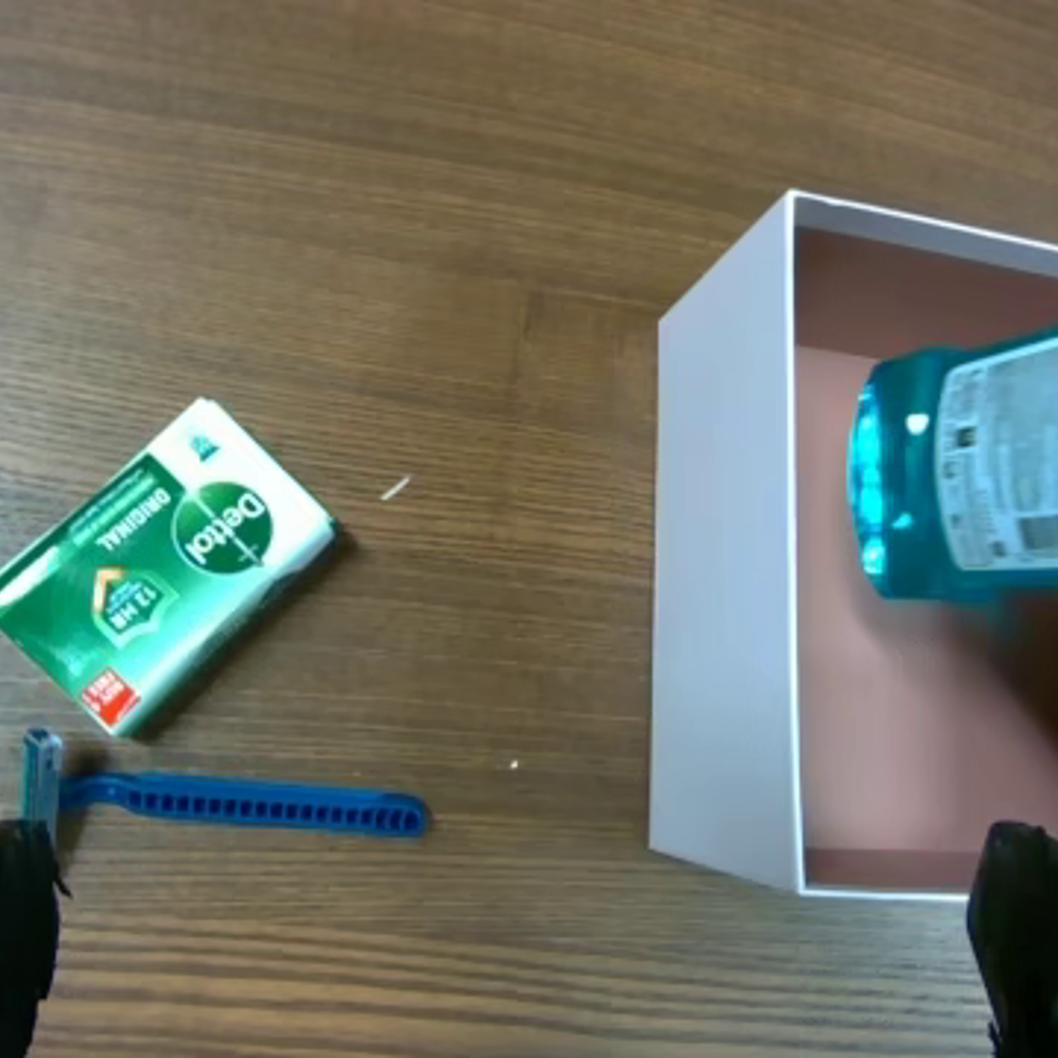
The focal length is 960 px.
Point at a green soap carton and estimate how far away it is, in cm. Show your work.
Pixel: (136, 589)
Edge pixels: (46, 672), (269, 455)
Size in pixels = √((269 - 46)² + (672 - 455)²) = 311 px
Actual size ≈ 8.5 cm
Distance = focal length · actual size / size in pixels = 960 · 8.5 / 311 = 26.2 cm
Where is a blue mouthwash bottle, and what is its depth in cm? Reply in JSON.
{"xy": [1035, 483], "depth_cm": 23.2}
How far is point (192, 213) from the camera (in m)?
0.32
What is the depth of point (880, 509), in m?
0.28
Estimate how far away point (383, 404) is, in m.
0.32
